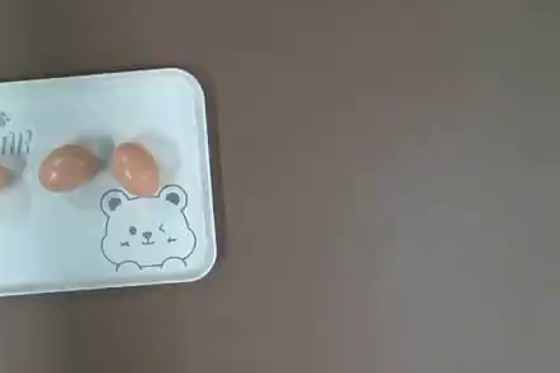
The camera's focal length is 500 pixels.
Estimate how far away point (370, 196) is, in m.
0.525
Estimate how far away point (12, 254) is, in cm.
53.3
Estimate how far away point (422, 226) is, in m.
0.531
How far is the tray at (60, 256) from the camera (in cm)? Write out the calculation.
Real size ≈ 22.2 cm
Opposite edges: (51, 78), (68, 290)
Size in the image = √((68 - 51)² + (290 - 78)²) = 213 px
Depth = focal length · real size / size in the image = 500 · 22.2 / 213 = 52.1 cm
